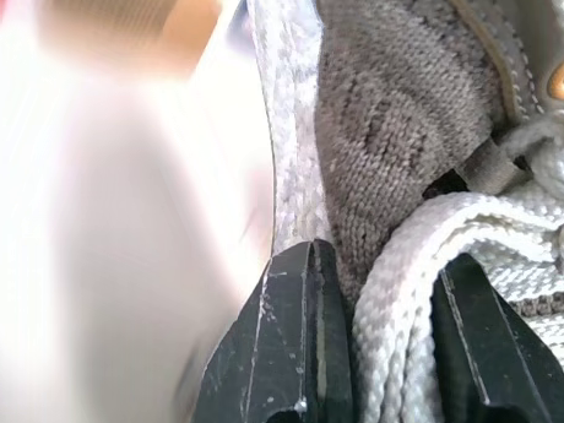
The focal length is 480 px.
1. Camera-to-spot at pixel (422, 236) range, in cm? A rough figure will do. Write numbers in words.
seven centimetres
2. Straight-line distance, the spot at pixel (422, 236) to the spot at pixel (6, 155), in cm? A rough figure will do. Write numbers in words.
twenty-eight centimetres
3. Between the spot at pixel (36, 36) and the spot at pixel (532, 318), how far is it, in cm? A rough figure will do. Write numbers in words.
thirty-eight centimetres
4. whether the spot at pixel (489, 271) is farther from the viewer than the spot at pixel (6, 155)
no
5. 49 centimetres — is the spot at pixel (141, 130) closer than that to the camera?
yes
